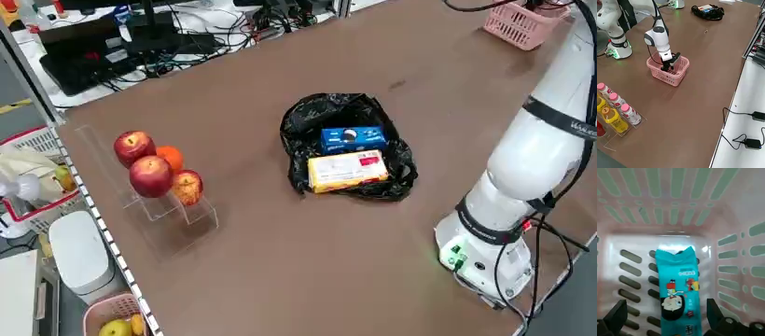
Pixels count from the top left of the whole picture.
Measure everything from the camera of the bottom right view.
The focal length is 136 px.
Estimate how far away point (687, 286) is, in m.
0.157
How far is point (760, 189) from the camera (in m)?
0.089
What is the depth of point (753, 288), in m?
0.109
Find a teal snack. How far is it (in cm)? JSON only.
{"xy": [680, 286], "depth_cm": 15.6}
